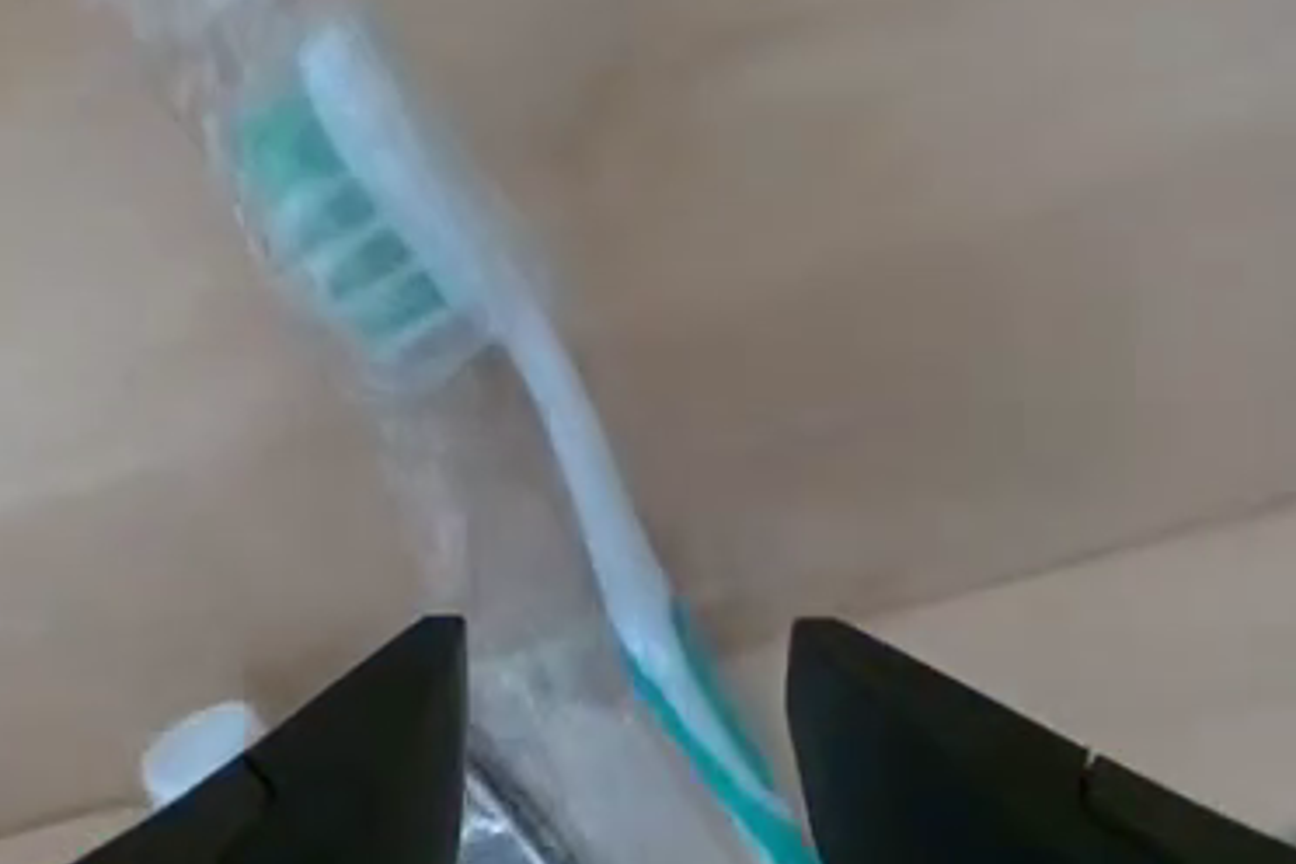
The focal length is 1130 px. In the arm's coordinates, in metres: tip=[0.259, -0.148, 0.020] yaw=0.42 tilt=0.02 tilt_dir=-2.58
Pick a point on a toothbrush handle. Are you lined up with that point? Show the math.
Toothbrush handle: pixel (712, 740)
Going straight down, the gripper lands at: (620, 554)
Error right in the image ~ 0.013 m
Error up in the image ~ -0.025 m
Image right, in the arm's axes = (cos(yaw), sin(yaw)) = (cos(0.42), sin(0.42)) = (0.913, 0.408)
Image up, in the arm's axes = (-sin(yaw), cos(yaw)) = (-0.408, 0.913)
Move = error right * image right + error up * image up = 0.013 * (0.913, 0.408) + (-0.025) * (-0.408, 0.913) = (0.022, -0.018) m
Target = tip + move = (0.259, -0.148) + (0.022, -0.018) = (0.281, -0.166) m
Distance to move = sqrt(0.022**2 + (-0.018)**2) = 0.028 m
Lined up (within 0.02 m)? 0.028 >= 0.02, so no
